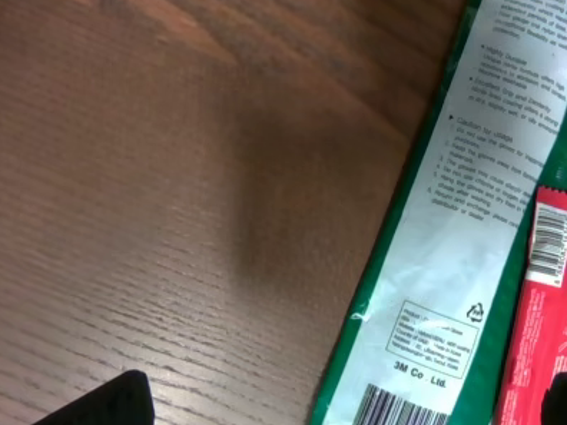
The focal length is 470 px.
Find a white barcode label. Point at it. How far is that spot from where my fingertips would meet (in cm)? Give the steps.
Where the fingertips would meet: pixel (340, 398), depth ≈ 9.5 cm
White barcode label: pixel (551, 218), depth ≈ 19.5 cm
Ahead = object depth − fingertip depth = 19.5 − 9.5 = 10.0 cm
Right of the fingertips ≈ 8.8 cm
Down from the fingertips ≈ -4.0 cm
Straight-line distance = √(ahead² + right² + down²) = √(10.0² + 8.8² + (-4.0)²) = 13.9 cm
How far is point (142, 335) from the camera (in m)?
0.19
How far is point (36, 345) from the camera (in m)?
0.18
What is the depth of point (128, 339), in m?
0.19
